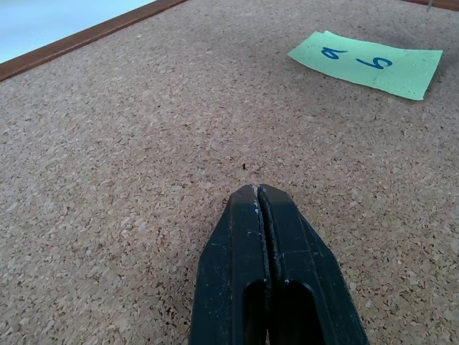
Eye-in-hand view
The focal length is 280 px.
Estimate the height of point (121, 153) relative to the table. roughly 0.0 centimetres
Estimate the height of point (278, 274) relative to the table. roughly 3.2 centimetres
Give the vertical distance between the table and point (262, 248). roughly 3.0 centimetres
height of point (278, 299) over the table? roughly 2.8 centimetres
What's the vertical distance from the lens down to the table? roughly 9.3 centimetres
